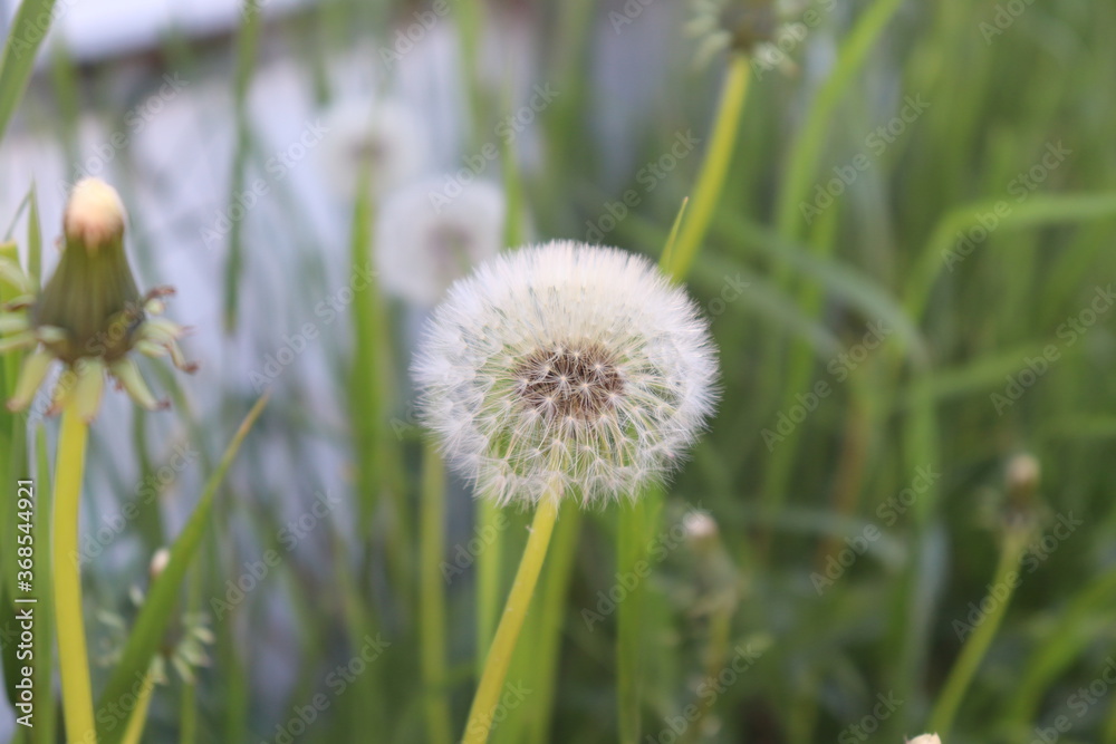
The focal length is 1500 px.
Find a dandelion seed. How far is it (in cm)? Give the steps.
Position in the image: (566, 375)
Opposite edges: (419, 382), (715, 366)
Apparent size = √((715 - 419)² + (382 - 366)²) = 296 px
True size ≈ 4.5 cm
Distance = focal length · true size / apparent size = 1500 · 4.5 / 296 = 22.8 cm
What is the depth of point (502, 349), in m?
0.23
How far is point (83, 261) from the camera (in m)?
0.20
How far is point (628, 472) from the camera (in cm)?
22.2
